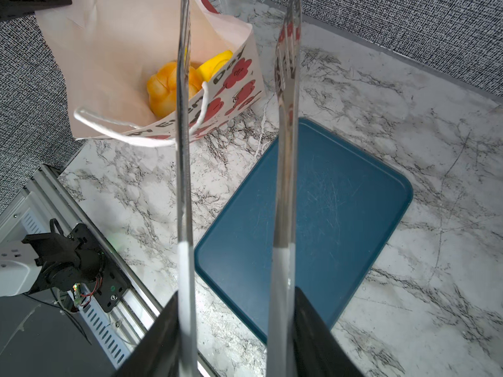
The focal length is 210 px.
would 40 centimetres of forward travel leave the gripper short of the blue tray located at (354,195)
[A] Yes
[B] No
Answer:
[B]
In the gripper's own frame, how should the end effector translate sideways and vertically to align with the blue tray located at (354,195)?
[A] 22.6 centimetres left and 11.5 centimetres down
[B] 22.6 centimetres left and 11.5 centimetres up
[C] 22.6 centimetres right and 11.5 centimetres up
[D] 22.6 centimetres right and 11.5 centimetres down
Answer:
[D]
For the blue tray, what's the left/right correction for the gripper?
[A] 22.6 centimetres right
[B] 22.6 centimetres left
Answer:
[A]
